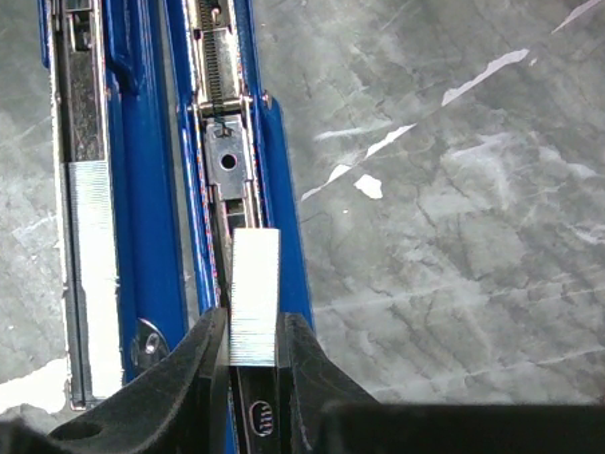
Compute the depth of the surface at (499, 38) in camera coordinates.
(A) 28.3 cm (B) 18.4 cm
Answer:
B
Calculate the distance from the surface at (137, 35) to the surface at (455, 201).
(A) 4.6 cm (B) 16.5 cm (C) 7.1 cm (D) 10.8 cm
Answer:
D
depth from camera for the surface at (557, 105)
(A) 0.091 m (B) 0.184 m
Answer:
B
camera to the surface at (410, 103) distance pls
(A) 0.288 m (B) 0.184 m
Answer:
B
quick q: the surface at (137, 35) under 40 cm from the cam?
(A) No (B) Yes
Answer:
B
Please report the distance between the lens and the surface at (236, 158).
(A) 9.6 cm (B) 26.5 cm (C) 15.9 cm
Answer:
C
